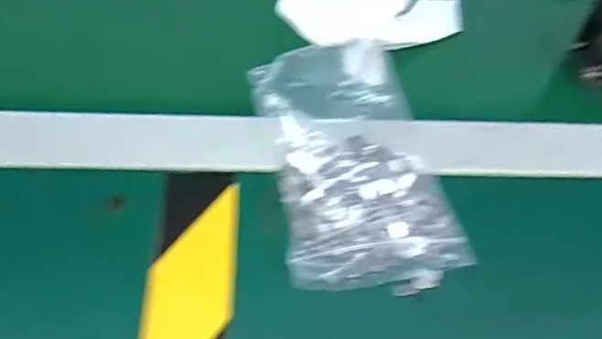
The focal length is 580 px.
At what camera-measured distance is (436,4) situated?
451mm

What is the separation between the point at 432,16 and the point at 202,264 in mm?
267

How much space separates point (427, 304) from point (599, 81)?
33.5 centimetres

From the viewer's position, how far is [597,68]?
15.76 inches

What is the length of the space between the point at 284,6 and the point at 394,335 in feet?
1.267

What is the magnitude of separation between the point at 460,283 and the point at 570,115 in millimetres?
260

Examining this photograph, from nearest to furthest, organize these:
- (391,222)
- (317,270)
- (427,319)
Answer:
(317,270) → (391,222) → (427,319)

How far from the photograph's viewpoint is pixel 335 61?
34.2cm

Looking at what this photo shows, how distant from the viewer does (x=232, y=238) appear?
31.1 centimetres

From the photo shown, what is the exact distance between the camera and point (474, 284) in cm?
65.4

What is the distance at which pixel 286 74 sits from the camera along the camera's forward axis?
33.4cm

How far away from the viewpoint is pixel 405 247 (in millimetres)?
309

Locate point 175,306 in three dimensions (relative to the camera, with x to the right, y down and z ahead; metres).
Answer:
(-0.061, 0.067, 0.285)

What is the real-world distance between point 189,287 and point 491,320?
0.457 m

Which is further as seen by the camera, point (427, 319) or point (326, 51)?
point (427, 319)

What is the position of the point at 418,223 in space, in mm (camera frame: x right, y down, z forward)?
(64, 29, 318)

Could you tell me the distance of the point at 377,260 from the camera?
305 mm

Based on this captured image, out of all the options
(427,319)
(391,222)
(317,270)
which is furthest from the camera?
(427,319)

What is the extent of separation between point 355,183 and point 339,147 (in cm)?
2.8

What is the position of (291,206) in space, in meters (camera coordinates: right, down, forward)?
(-0.005, 0.020, 0.315)

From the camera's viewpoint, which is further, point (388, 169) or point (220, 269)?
point (388, 169)

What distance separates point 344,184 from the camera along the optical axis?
326 millimetres

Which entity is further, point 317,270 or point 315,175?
point 315,175
